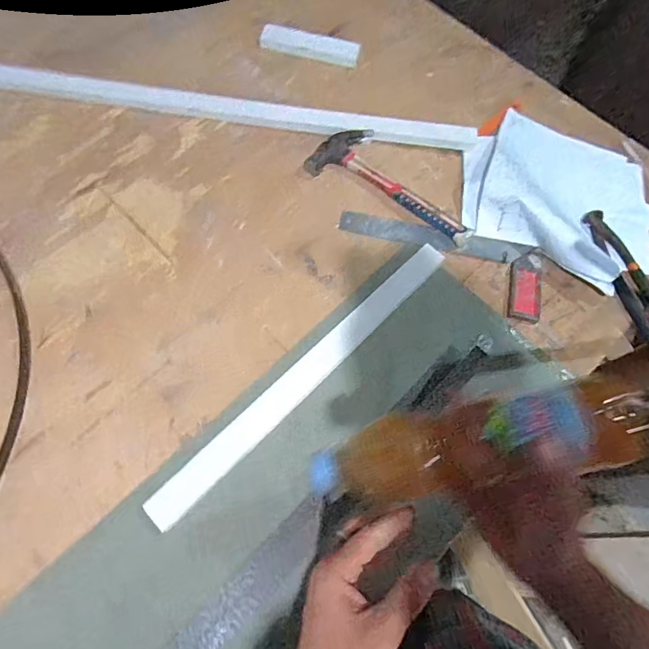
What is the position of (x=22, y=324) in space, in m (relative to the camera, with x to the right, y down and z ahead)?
(-0.404, 0.000, 0.596)

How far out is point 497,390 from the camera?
585 millimetres

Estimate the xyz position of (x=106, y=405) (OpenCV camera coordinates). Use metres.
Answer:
(-0.276, 0.103, 0.565)

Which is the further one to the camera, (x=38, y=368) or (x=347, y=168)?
(x=347, y=168)

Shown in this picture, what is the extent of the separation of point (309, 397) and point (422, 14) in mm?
736

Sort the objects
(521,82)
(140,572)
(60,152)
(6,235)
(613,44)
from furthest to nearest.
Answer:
1. (613,44)
2. (521,82)
3. (60,152)
4. (6,235)
5. (140,572)

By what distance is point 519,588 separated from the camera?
1.162 feet

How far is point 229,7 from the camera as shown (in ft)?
2.631

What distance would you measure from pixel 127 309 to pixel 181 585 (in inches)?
13.85

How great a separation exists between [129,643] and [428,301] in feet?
1.728

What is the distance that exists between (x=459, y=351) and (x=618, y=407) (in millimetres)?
746

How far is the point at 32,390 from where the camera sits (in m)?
0.565

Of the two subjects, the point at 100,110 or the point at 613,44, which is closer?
the point at 100,110

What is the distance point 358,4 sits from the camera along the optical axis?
817mm

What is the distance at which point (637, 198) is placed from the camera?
2.267ft

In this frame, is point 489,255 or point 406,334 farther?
point 489,255

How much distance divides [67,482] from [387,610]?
0.415m

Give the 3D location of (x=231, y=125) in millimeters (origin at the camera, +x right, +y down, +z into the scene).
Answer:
(-154, -327, 732)

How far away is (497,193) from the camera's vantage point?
0.652 meters

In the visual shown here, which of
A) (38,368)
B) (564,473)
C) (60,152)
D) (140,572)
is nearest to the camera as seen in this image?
(564,473)

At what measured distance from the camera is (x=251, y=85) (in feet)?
2.471

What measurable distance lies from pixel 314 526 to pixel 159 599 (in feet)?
0.600

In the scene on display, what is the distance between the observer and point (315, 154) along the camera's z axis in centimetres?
69.6
